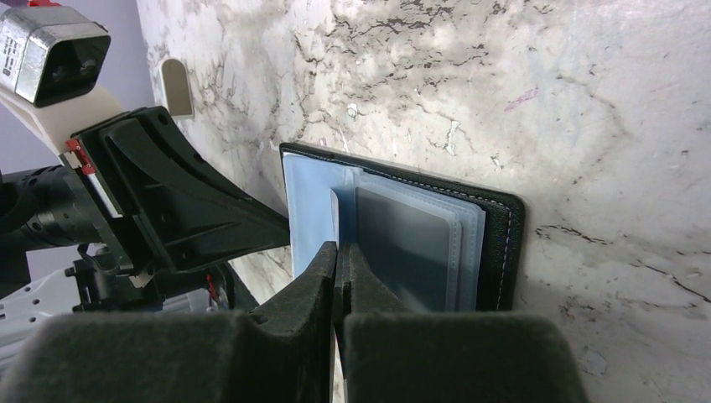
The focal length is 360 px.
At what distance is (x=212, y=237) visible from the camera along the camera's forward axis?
23.9 centimetres

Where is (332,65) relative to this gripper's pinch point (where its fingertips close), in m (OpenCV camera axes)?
(-0.006, -0.084, 0.025)

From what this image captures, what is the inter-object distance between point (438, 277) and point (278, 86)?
0.506 feet

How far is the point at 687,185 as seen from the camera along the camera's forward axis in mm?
77

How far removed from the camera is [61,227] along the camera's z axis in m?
0.227

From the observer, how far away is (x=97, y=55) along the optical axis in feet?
0.659

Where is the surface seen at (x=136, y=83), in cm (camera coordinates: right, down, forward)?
(-38.2, -20.7, 61.9)

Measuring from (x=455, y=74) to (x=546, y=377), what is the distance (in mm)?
106

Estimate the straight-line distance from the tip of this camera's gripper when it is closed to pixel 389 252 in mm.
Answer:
22

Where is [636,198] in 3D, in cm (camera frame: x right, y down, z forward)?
(6.6, -0.1, 8.5)

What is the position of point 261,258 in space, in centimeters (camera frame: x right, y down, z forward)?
(-8.7, 4.9, 32.7)

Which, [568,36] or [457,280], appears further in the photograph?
[457,280]

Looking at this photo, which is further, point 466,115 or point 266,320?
point 466,115

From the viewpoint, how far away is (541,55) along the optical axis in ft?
0.314

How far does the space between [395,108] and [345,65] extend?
0.124 ft

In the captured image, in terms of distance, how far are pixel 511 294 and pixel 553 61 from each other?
70 millimetres

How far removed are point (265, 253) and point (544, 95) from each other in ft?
0.861

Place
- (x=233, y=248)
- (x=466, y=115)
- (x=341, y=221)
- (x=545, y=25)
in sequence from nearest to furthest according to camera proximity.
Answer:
(x=545, y=25) → (x=466, y=115) → (x=341, y=221) → (x=233, y=248)

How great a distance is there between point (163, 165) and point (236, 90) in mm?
99

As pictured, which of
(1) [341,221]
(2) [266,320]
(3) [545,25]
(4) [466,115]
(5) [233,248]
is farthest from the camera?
(5) [233,248]

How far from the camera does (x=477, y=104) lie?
0.114 metres

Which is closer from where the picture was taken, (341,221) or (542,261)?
(542,261)

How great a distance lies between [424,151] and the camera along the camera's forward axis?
13.7 cm

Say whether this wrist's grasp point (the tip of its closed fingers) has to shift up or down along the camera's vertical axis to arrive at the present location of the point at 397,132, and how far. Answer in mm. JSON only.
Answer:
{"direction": "up", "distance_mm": 47}

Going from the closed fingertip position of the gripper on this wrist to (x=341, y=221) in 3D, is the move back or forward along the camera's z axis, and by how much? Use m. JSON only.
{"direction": "forward", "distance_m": 0.026}

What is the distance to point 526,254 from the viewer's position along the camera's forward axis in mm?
112

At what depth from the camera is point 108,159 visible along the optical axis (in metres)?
0.202
